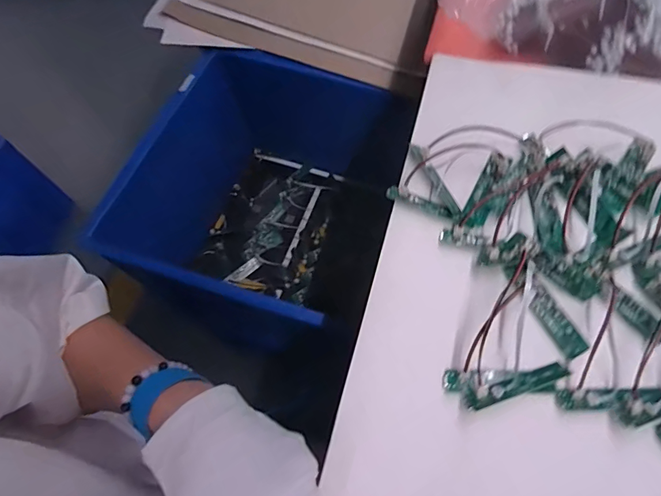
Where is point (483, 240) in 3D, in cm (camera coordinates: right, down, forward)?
(13.6, -0.7, 36.0)

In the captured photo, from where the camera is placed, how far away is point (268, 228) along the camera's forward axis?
2.918 ft

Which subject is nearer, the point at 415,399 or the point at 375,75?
the point at 415,399

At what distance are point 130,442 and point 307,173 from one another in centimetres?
63.8

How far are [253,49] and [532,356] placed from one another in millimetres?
673

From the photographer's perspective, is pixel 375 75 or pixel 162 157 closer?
pixel 375 75

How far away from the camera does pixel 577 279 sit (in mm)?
323

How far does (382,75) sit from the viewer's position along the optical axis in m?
0.708

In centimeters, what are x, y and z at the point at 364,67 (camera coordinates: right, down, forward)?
(6.0, -31.2, 71.4)

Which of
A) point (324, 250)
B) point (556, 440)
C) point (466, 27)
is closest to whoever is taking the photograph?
point (556, 440)

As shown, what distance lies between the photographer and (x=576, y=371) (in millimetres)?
301

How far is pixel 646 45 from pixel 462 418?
393mm

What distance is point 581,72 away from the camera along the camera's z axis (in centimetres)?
40.8

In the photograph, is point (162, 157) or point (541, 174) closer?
point (541, 174)

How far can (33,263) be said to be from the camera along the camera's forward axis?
0.281 meters

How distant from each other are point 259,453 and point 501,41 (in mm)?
445

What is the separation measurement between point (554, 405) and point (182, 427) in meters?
0.256

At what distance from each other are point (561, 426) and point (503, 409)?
0.134ft

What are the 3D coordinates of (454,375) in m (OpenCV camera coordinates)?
(0.095, 0.097, 0.316)

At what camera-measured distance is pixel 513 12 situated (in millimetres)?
415

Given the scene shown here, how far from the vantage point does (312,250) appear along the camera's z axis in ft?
2.822

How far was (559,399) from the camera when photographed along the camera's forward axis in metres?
0.302

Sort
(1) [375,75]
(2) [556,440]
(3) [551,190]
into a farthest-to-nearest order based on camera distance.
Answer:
1. (1) [375,75]
2. (3) [551,190]
3. (2) [556,440]
